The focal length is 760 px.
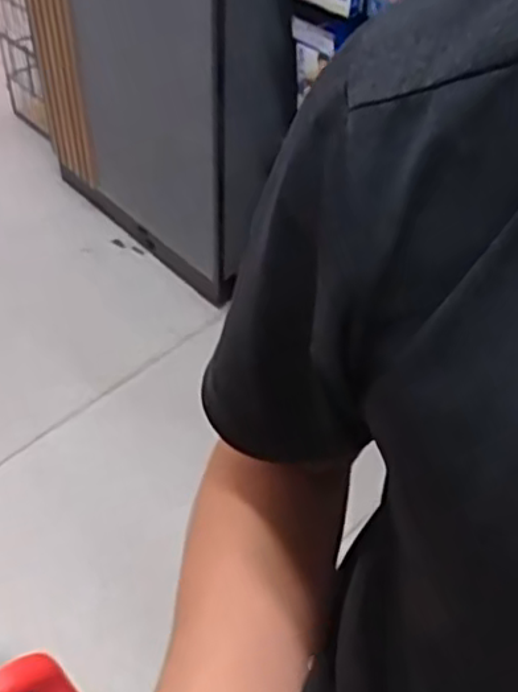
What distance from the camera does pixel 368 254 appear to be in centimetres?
24.9

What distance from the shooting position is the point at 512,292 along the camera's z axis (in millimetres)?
228

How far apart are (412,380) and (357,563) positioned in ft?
0.828

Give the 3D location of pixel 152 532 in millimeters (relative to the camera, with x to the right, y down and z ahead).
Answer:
(-236, 410, 1750)

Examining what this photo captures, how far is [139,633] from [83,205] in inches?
58.29

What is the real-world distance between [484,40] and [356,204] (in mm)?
63

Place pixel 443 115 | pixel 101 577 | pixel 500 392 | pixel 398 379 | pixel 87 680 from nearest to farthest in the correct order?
pixel 443 115, pixel 500 392, pixel 398 379, pixel 87 680, pixel 101 577

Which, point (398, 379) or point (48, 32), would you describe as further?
point (48, 32)

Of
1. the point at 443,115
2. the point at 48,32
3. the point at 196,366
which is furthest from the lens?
the point at 48,32

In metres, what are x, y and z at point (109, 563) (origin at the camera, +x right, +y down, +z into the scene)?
(-0.317, 0.455, 1.675)

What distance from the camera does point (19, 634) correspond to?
1.551m

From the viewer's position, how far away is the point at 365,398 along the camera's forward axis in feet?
0.977

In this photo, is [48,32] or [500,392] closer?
[500,392]

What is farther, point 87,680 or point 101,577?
point 101,577

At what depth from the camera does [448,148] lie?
225mm

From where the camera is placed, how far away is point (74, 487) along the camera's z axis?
1774mm

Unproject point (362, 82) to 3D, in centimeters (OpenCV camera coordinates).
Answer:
(3.3, -8.4, 23.6)

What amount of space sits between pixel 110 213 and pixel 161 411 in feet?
2.974

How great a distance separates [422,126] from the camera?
0.743 ft

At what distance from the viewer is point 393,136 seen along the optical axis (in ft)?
0.760

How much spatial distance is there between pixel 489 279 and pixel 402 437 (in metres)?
0.083

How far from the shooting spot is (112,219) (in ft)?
8.223

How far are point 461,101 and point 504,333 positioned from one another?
72mm
